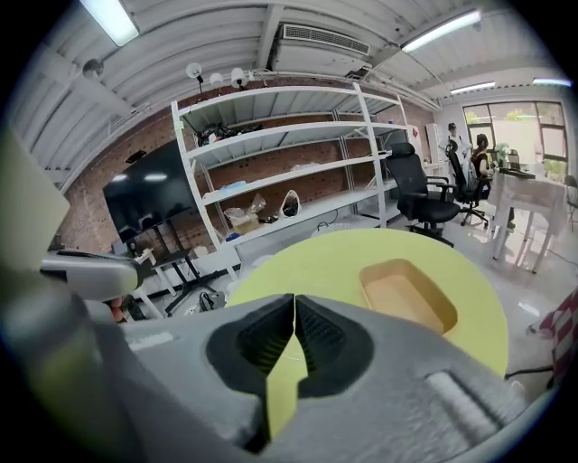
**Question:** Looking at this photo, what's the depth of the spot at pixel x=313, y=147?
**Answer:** around 186.0cm

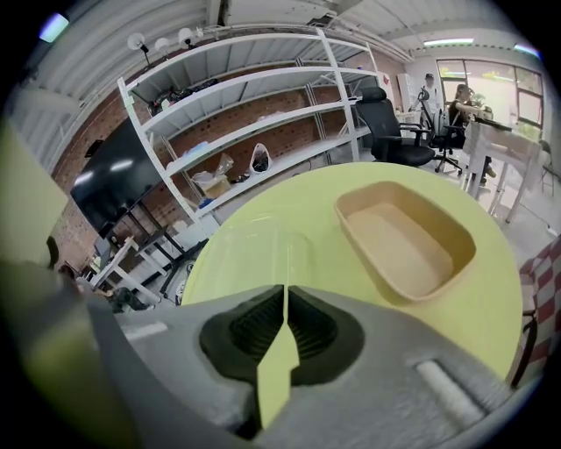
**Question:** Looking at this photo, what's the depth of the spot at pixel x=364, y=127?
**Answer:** around 175.2cm

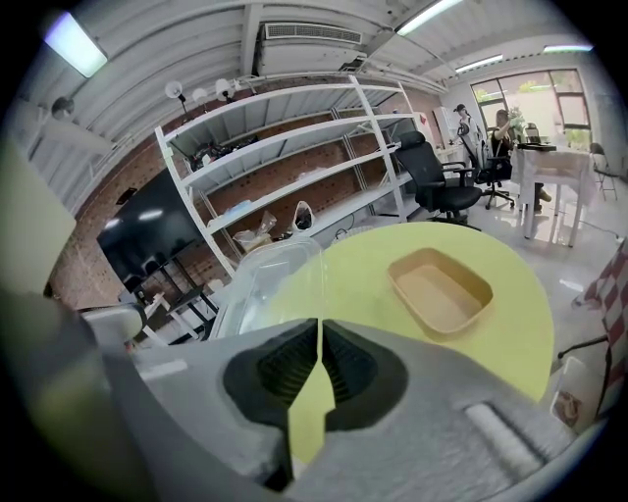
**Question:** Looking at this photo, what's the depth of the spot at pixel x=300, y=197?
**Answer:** around 190.1cm

